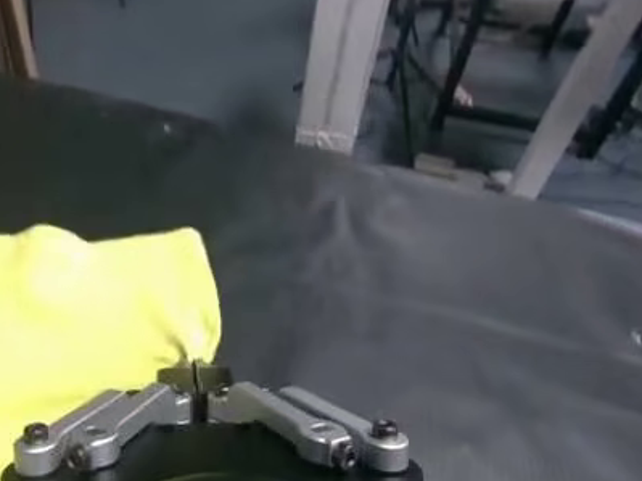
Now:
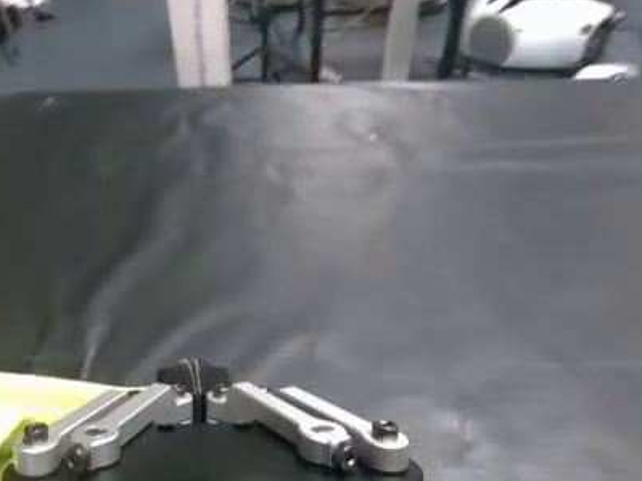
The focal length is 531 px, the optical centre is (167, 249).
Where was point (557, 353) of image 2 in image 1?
out of view
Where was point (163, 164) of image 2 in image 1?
[310, 291]
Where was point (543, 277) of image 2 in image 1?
out of view
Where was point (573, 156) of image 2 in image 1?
out of view
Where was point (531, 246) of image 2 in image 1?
out of view
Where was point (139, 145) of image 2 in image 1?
[279, 242]
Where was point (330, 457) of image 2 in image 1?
on the gripper
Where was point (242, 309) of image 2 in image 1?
out of view
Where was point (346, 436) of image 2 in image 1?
on the gripper
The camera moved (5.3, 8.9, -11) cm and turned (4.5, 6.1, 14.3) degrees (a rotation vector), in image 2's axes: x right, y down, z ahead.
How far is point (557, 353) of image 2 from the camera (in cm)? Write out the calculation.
In image 1: out of view, so can't triangulate
Depth by eye ≈ 22.7 cm
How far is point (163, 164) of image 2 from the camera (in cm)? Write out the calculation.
In image 1: (310, 291)
Lens distortion: small
Without the rotation = (310, 291) rotated by (-4.5, -6.1, -14.3) degrees = (263, 302)
Disparity in y = 302 − 164 = 138 px
Pixels from centre = 302 − 249 = 53 px
Depth = (focal length × move down − pixels from centre × move ahead) / disparity = (531 × 8.9 − 53 × (-11)) / 138 = (4725.9 − (-583)) / 138 = 5308.9 / 138 = 38.5 cm
